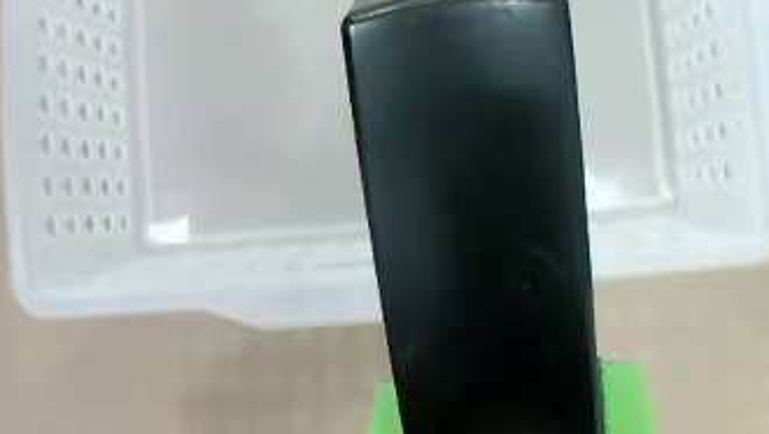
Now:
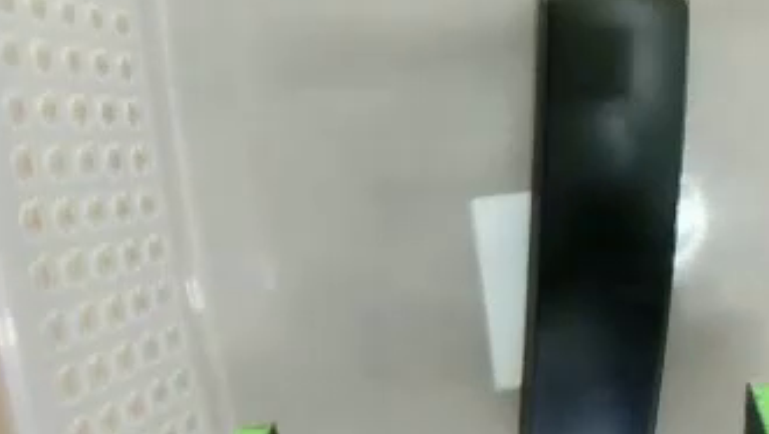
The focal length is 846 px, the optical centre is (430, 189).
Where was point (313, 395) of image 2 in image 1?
out of view
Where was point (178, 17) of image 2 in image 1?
out of view
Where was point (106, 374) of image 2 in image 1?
out of view
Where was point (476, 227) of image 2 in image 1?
out of view
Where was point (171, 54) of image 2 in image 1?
out of view
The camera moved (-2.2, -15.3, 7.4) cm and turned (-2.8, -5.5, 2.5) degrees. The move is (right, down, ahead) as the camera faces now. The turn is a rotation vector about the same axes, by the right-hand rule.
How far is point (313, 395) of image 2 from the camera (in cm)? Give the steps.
In image 1: out of view, so can't triangulate
Depth by eye ≈ 22.1 cm
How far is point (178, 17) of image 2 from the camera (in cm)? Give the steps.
In image 1: out of view, so can't triangulate
Depth by eye ≈ 21.8 cm
